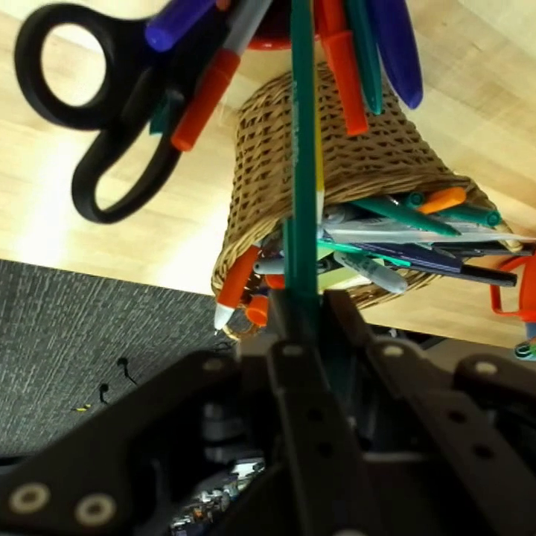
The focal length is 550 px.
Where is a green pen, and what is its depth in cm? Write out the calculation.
Position in the image: (383, 205)
Opposite edges: (366, 198), (460, 234)
Size in pixels = sqrt((460 - 366)^2 + (234 - 198)^2) = 101 px
Real size ≈ 4.8 cm
Distance = focal length * real size / size in pixels = 550 * 4.8 / 101 = 26.1 cm
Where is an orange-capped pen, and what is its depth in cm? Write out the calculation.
Position in the image: (447, 198)
Opposite edges: (416, 207), (465, 192)
Size in pixels = sqrt((465 - 416)^2 + (207 - 192)^2) = 51 px
Real size ≈ 2.5 cm
Distance = focal length * real size / size in pixels = 550 * 2.5 / 51 = 27.0 cm
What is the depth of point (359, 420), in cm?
13.0
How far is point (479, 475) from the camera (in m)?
0.081
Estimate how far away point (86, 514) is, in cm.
8.3
